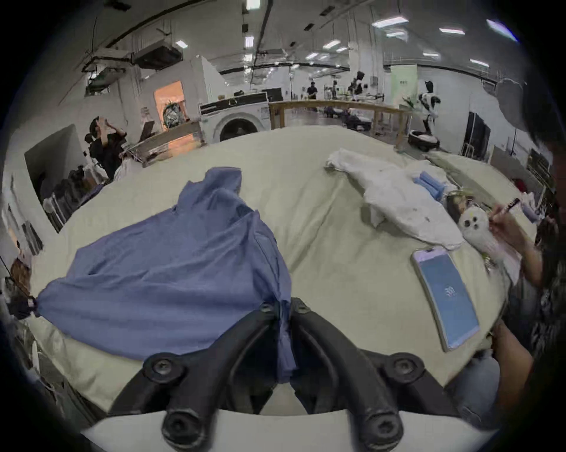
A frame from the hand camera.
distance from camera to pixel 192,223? around 29 centimetres
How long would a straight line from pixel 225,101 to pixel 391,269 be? around 156 centimetres
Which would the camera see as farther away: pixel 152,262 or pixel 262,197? pixel 262,197
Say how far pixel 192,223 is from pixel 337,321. around 29 centimetres
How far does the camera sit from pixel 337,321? around 16 centimetres
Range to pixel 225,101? around 109 centimetres
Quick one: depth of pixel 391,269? around 19 centimetres
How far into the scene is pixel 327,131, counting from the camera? around 78 centimetres
